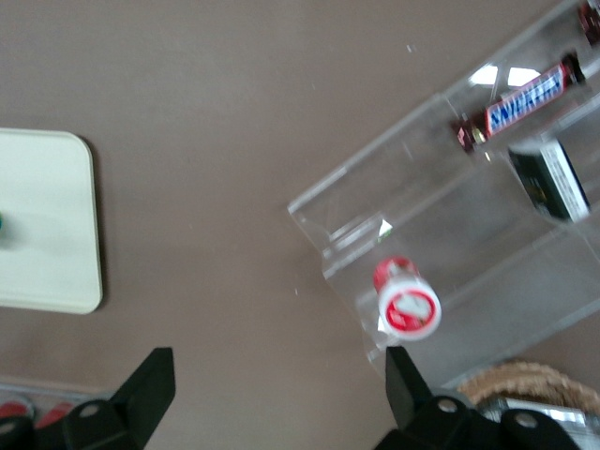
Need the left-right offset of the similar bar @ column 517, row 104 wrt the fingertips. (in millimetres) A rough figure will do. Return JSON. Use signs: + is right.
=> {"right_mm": 241}
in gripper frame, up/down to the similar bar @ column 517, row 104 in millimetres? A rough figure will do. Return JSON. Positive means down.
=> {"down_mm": -154}
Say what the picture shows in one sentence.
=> A robot gripper is over a brownish-grey surface with a clear tray of snacks and small items on the right and part of a white board or tray on the left.
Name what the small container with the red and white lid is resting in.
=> The clear plastic tray
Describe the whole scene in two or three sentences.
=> A clear plastic tray sits at an angle on a brownish-grey surface, holding a Snickers bar, a small dark box and a small container with a red and white lid, with another wrapped item partly visible at the top right corner. A white board or tray with rounded corners is partly in view on the left. Black gripper fingers show along the bottom edge, near a woven tan item at the lower right and some red items at the lower left.
